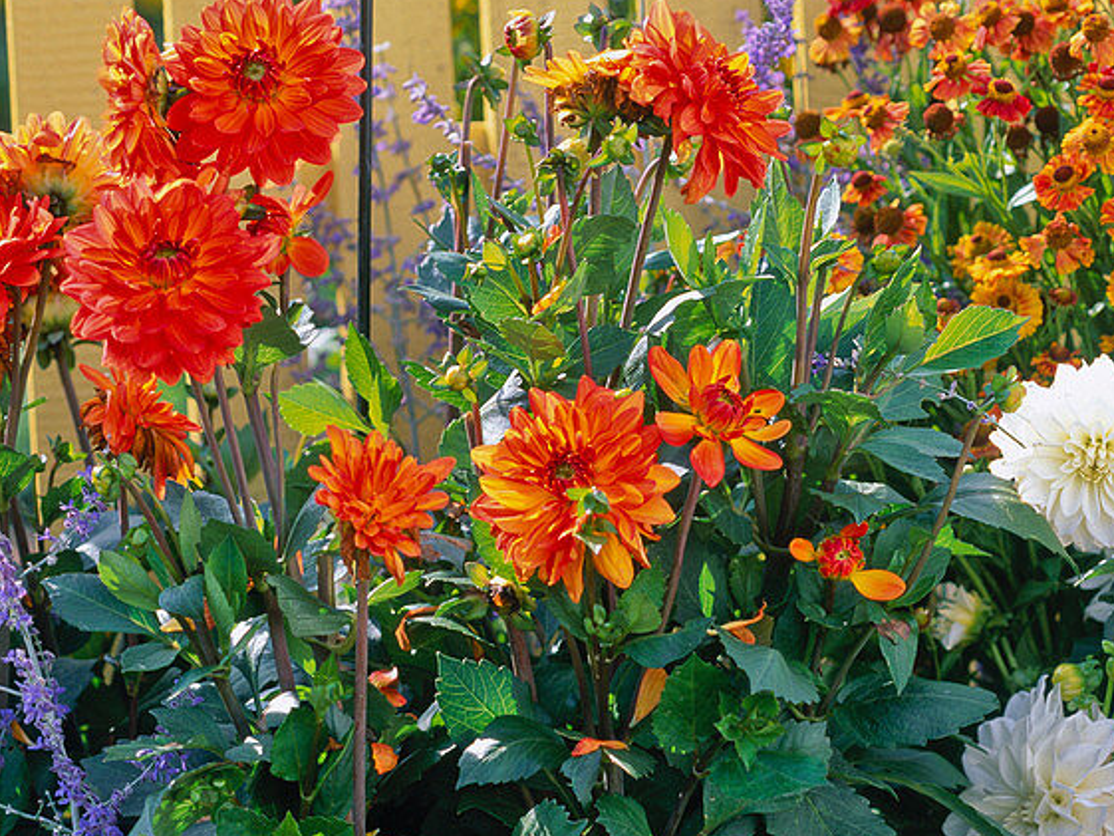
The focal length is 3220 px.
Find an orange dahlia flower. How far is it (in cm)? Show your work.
Pixel: (574, 485)
Edges: (545, 582), (608, 390)
Size in pixels = sqrt((608 - 545)^2 + (582 - 390)^2) = 202 px
Actual size: about 10.2 cm
Depth = focal length * actual size / size in pixels = 3220 * 10.2 / 202 = 162.6 cm
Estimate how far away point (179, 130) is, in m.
1.728
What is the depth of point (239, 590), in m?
1.751
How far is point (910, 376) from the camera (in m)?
1.807
